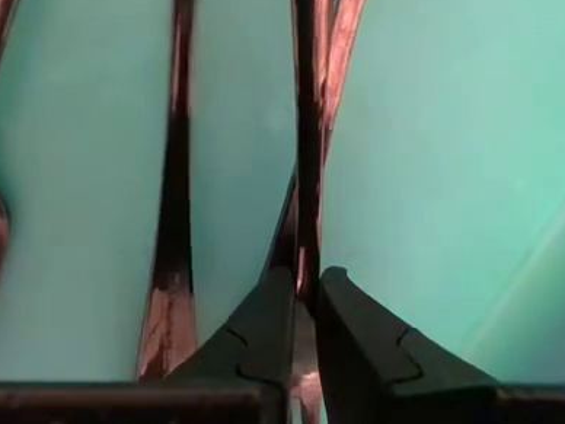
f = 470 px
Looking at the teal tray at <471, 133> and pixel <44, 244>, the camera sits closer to pixel <44, 244>.
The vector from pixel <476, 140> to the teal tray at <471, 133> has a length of 0.3 cm.
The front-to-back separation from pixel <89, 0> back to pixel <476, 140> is 3.5 cm.
